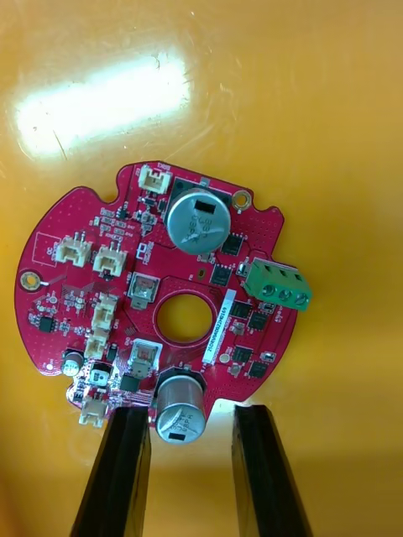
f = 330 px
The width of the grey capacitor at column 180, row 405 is fourteen millimetres.
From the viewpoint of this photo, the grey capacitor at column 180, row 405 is one hundred millimetres away.
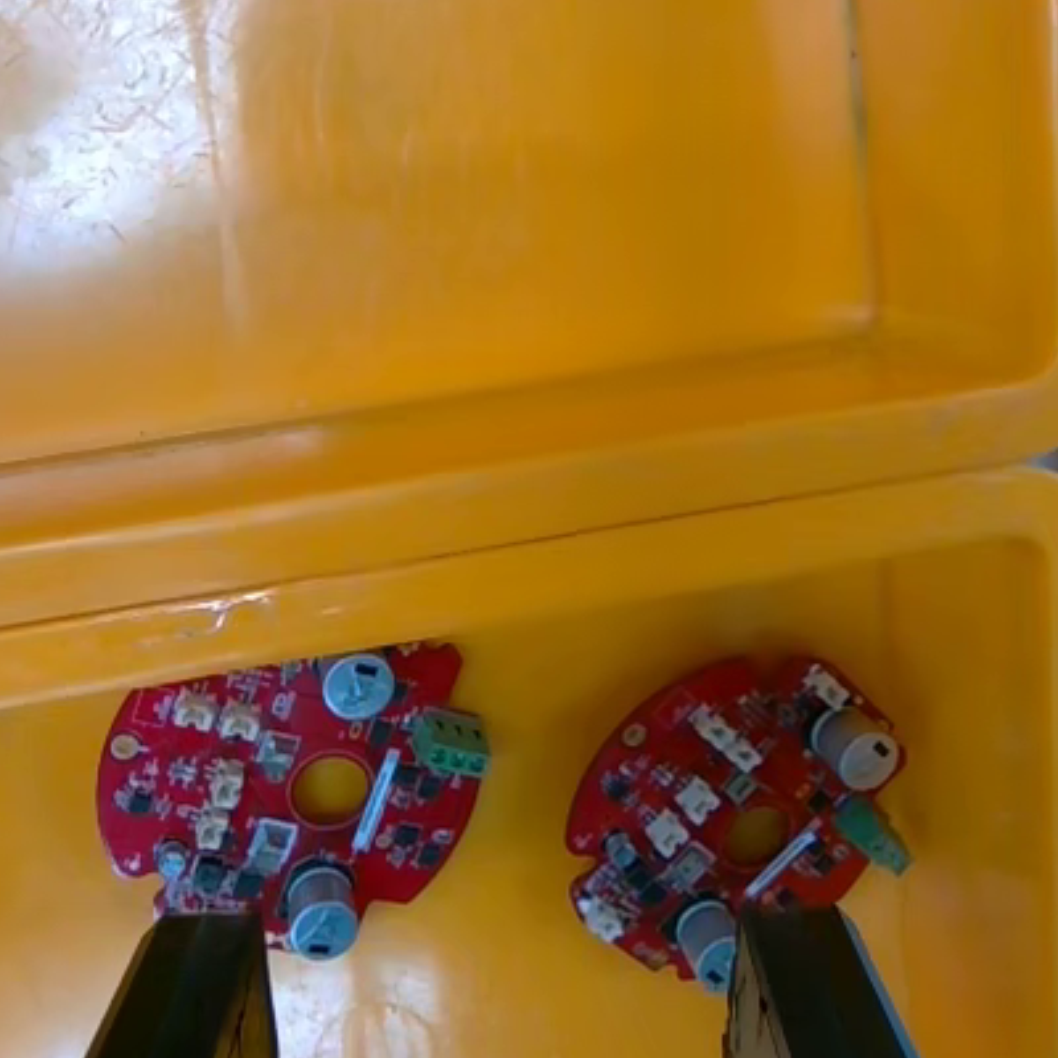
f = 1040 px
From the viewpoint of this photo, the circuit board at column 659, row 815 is two hundred fifty-eight millimetres away.
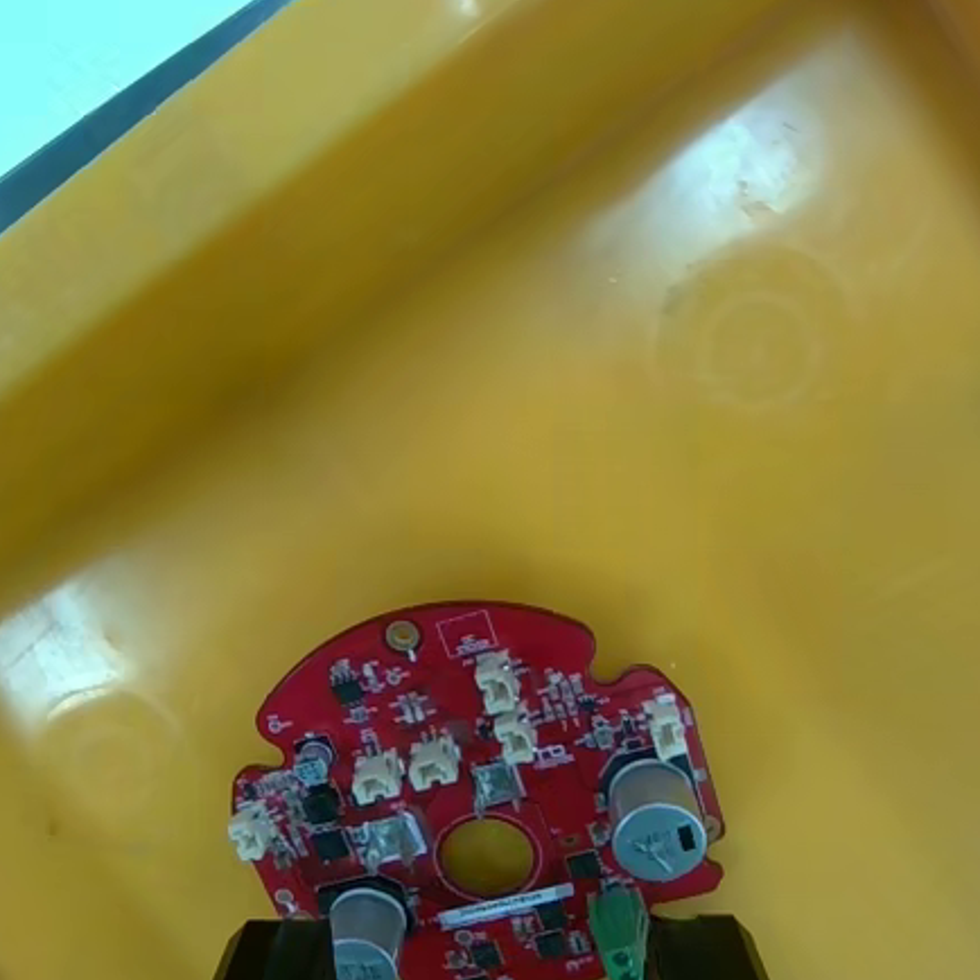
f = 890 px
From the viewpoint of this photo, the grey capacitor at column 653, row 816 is one hundred fifty millimetres away.
